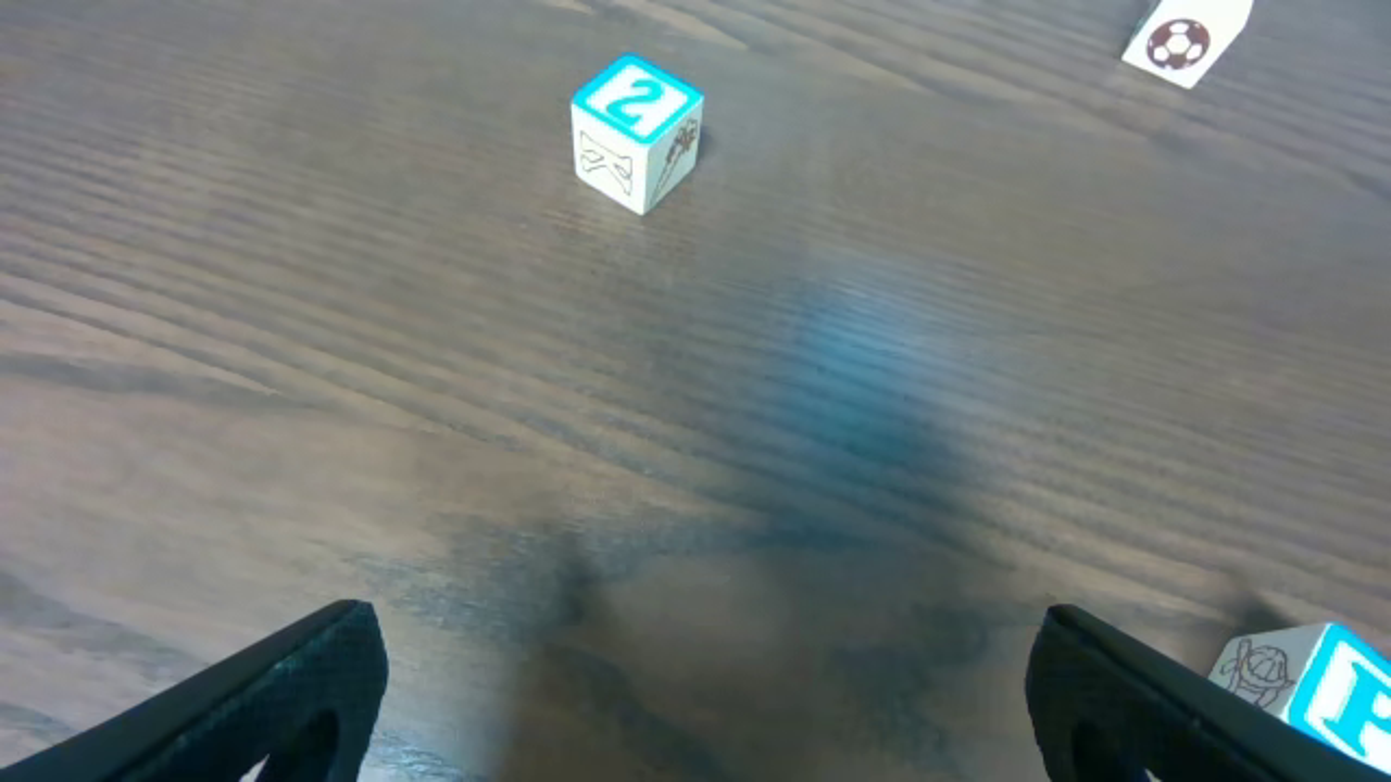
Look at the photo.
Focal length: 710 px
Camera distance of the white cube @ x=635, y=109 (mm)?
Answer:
206
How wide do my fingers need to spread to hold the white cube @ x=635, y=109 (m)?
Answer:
0.043
